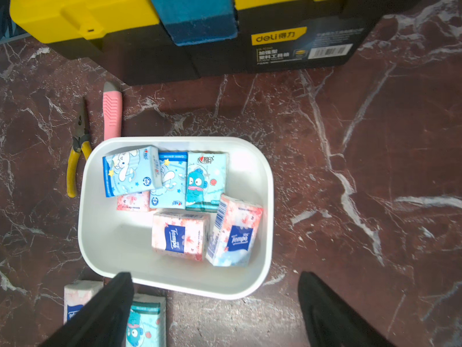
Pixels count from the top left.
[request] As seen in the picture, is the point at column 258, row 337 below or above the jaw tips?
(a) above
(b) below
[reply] b
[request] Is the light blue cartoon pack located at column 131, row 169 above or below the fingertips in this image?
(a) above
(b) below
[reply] a
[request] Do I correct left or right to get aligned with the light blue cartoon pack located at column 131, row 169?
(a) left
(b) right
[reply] a
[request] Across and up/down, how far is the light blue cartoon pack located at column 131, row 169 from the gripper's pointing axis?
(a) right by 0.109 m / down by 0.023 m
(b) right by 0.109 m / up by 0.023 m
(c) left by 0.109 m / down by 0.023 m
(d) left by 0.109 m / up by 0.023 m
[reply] c
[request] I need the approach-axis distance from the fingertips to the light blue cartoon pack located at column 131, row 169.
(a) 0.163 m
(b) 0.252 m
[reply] a
